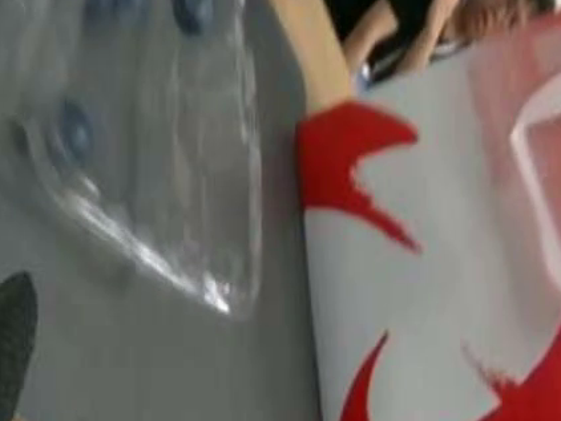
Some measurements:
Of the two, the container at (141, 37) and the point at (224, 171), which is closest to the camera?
the container at (141, 37)

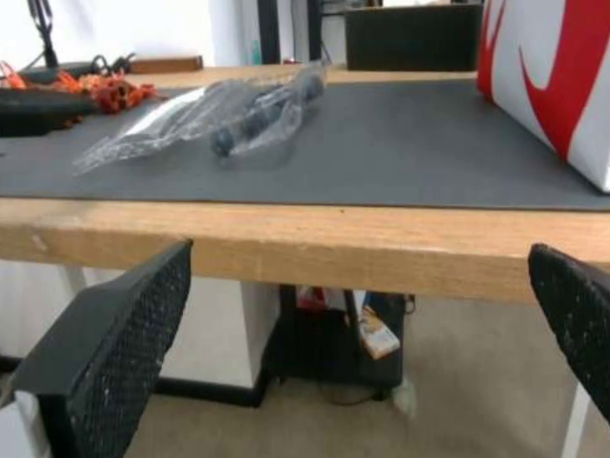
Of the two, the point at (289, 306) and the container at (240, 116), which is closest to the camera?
the container at (240, 116)

